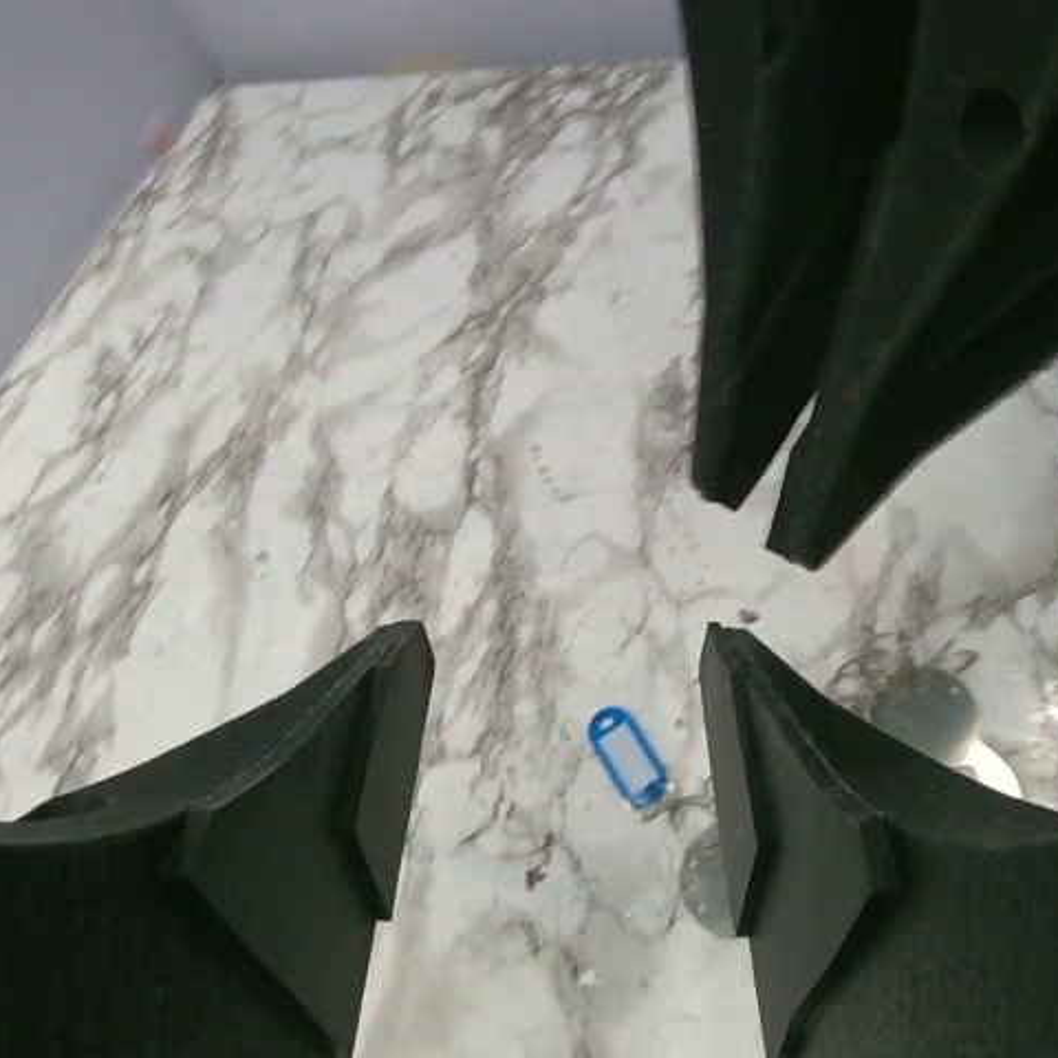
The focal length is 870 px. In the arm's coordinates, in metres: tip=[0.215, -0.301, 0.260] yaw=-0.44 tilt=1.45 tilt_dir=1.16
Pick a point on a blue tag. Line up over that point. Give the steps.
Blue tag: at (627, 754)
Where the gripper would land: (719, 907)
Error right in the picture ≈ -0.036 m
Error up in the picture ≈ 0.066 m
Picture right, in the arm's axes = (cos(yaw), sin(yaw)) = (cos(-0.44), sin(-0.44)) = (0.905, -0.426)
Picture up, in the arm's axes = (-sin(yaw), cos(yaw)) = (0.426, 0.905)
Move = error right * picture right + error up * picture up = -0.036 * (0.905, -0.426) + 0.066 * (0.426, 0.905) = (-0.004, 0.075) m
Target = tip + move = (0.215, -0.301) + (-0.004, 0.075) = (0.211, -0.226) m
Length of the move = sqrt((-0.004)^2 + 0.075^2) = 0.075 m
Lined up before moving (within 0.02 m)? 0.075 >= 0.02, so no
